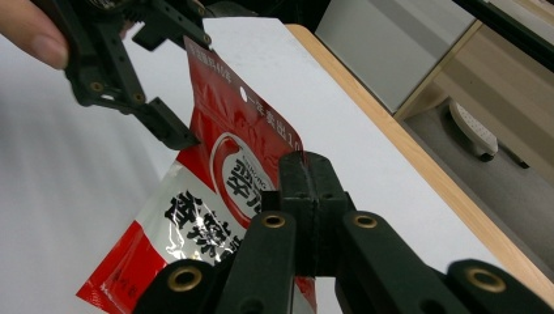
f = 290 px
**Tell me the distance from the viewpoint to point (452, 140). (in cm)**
167.4 centimeters, roughly.

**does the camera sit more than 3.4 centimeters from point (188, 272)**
Yes.

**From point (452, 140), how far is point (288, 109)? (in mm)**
Close to 1624 millimeters.

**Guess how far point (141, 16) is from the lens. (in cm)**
Around 19.0 centimeters.

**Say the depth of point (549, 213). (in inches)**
The depth is 60.4 inches.

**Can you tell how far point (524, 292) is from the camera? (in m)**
Roughly 0.050 meters.

